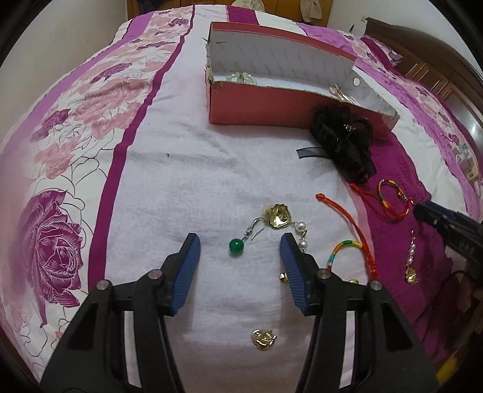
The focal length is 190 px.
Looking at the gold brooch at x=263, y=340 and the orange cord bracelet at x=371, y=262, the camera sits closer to the gold brooch.
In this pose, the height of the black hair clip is 1.5 inches.
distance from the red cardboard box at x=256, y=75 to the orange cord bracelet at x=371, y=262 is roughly 11.9 inches
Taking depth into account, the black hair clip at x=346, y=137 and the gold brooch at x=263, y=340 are 6.6 inches apart.
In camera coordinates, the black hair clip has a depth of 5.5 inches.
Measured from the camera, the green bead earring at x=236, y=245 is 4.4 inches away.
